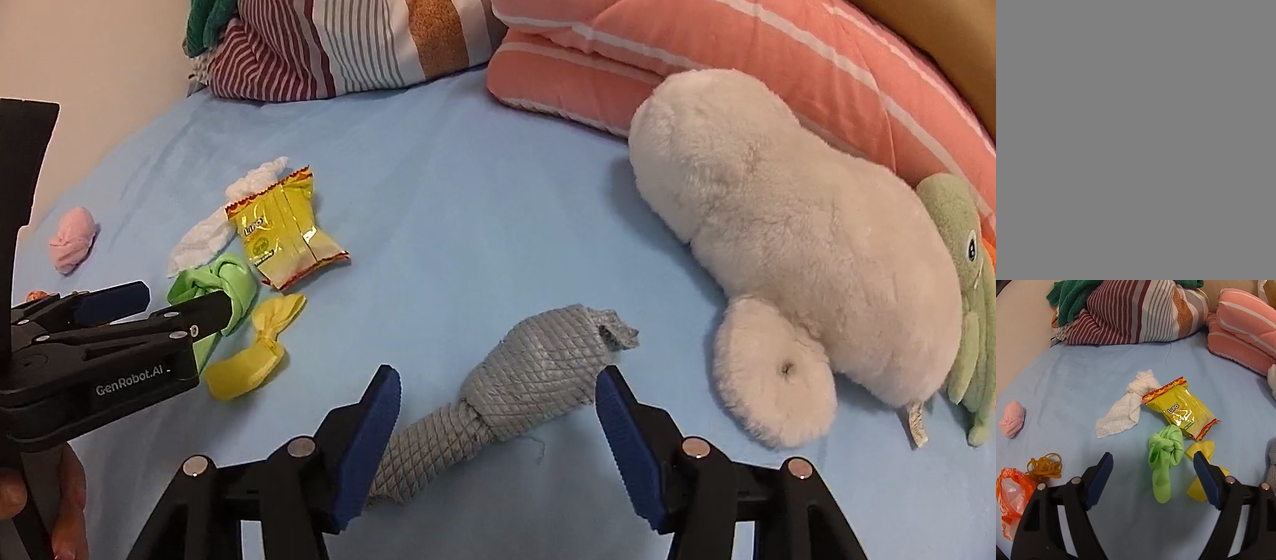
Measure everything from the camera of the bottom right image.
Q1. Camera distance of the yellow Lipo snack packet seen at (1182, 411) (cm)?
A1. Approx. 14.9 centimeters

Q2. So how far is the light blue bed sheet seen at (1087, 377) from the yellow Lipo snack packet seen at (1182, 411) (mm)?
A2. Approx. 190 millimeters

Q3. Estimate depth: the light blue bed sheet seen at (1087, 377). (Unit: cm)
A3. Approx. 22.3 centimeters

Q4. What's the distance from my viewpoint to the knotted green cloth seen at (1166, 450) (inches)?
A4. Approx. 4.8 inches

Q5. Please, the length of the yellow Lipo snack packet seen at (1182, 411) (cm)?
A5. Approx. 8.0 centimeters

